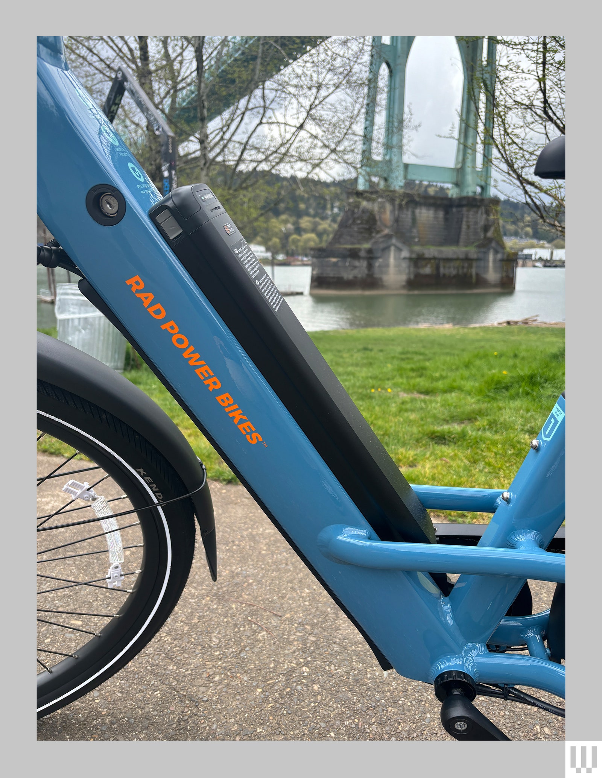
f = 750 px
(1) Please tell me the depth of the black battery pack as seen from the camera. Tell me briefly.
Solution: It's about 73.7 cm away.
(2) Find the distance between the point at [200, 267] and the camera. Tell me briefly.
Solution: About 70.7 cm.
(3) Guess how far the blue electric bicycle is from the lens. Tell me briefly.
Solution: Its depth is about 74.8 cm.
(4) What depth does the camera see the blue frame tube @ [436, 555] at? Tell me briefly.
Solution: It's roughly 74.3 cm from the lens.
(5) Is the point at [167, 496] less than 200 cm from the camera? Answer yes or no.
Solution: Yes.
